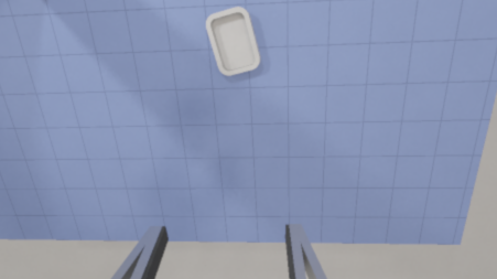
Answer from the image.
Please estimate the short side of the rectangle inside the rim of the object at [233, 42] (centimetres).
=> 4.5cm
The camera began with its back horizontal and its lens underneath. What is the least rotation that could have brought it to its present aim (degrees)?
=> 21 degrees
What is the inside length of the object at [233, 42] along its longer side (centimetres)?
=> 6.6cm
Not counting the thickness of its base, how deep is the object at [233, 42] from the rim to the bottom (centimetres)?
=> 1.5cm
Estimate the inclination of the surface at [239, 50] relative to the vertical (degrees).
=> 90 degrees
